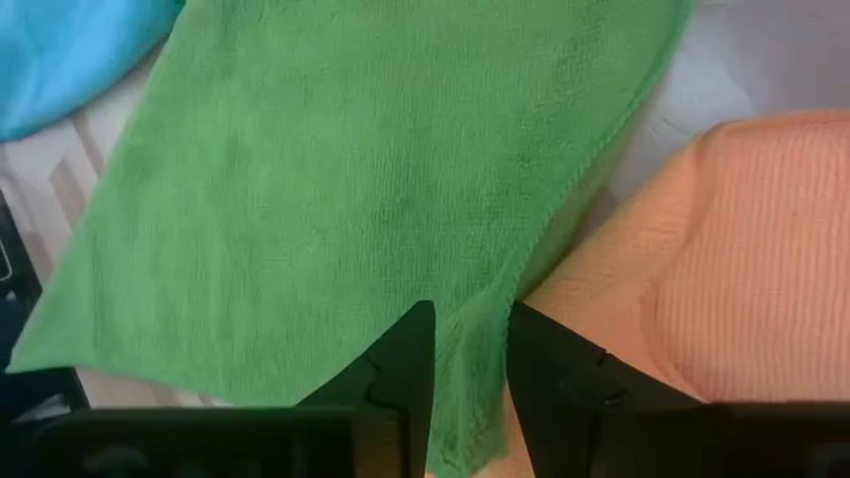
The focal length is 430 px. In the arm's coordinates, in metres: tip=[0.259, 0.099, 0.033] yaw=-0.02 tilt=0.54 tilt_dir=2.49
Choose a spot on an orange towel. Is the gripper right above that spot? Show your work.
Orange towel: pixel (744, 266)
Going straight down, the gripper lands at: (513, 288)
Offset right in the picture ≈ 0.064 m
Offset up in the picture ≈ 0.012 m
Picture right, in the arm's axes = (cos(yaw), sin(yaw)) = (cos(-0.02), sin(-0.02)) = (1.000, -0.020)
Picture up, in the arm's axes = (-sin(yaw), cos(yaw)) = (0.020, 1.000)
Move = offset right · picture right + offset up · picture up = 0.064 · (1.000, -0.020) + 0.012 · (0.020, 1.000) = (0.064, 0.011) m
Target = tip + move = (0.259, 0.099) + (0.064, 0.011) = (0.323, 0.110) m
Length of the move = √(0.064² + 0.011²) = 0.065 m
Lined up (within 0.02 m)? 0.065 ≥ 0.02, so no
